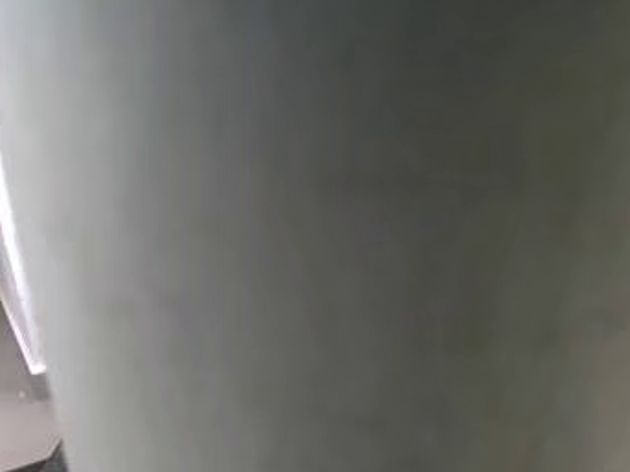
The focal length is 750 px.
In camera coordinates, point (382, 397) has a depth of 0.046 m.
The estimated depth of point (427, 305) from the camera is 0.044 m.
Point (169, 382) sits 0.048 m from the camera.
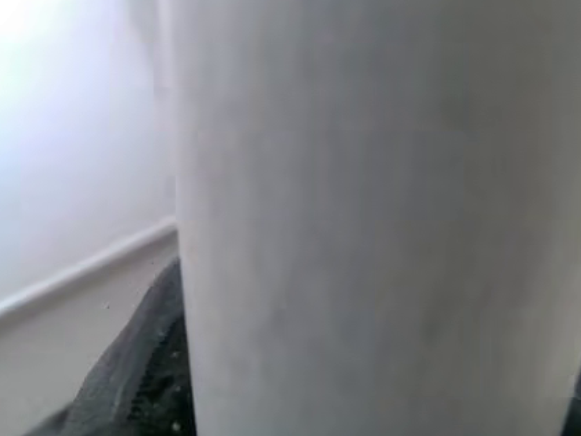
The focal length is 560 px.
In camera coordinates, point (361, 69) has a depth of 0.043 m.
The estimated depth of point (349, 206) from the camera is 0.049 m.
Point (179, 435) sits 0.061 m from the camera.
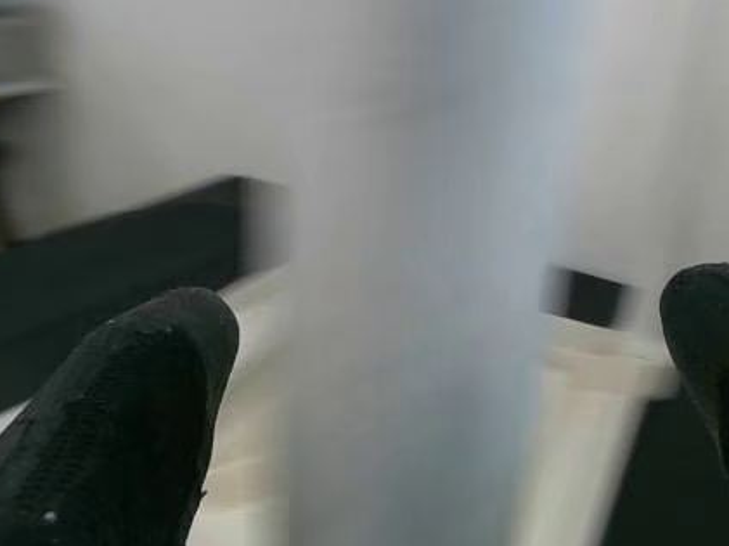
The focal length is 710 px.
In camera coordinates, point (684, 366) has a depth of 0.095 m.
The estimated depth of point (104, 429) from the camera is 0.068 m.
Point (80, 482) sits 0.065 m from the camera.
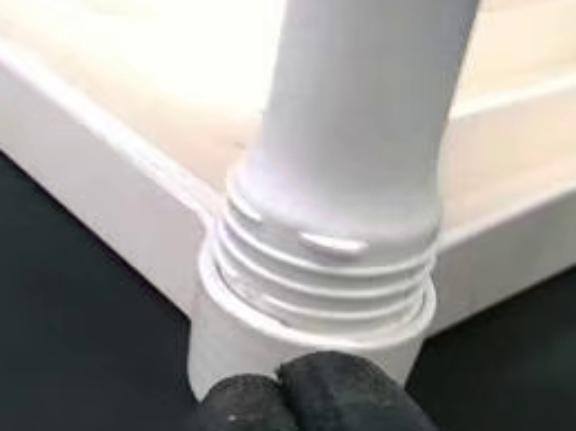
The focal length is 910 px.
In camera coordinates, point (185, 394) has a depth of 0.193 m.
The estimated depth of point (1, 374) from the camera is 0.192 m.
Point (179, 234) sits 0.196 m from the camera.
